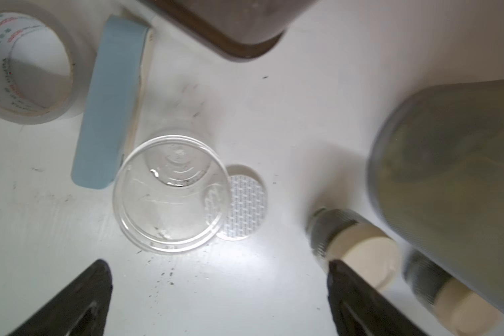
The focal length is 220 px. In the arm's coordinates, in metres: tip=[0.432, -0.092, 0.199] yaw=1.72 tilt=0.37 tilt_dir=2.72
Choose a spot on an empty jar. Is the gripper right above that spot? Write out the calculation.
Empty jar: pixel (171, 194)
Going straight down, the gripper lands at: (188, 166)
Offset right in the image ≈ -0.021 m
Offset up in the image ≈ -0.034 m
Image right, in the arm's axes = (cos(yaw), sin(yaw)) = (cos(1.72), sin(1.72)) = (-0.149, 0.989)
Image up, in the arm's axes = (-sin(yaw), cos(yaw)) = (-0.989, -0.149)
Move = offset right × image right + offset up × image up = -0.021 × (-0.149, 0.989) + (-0.034) × (-0.989, -0.149) = (0.037, -0.016) m
Target = tip + move = (0.432, -0.092) + (0.037, -0.016) = (0.469, -0.108) m
Length of the move = √(0.037² + (-0.016)²) = 0.040 m
Lined up (within 0.02 m)? 0.040 ≥ 0.02, so no
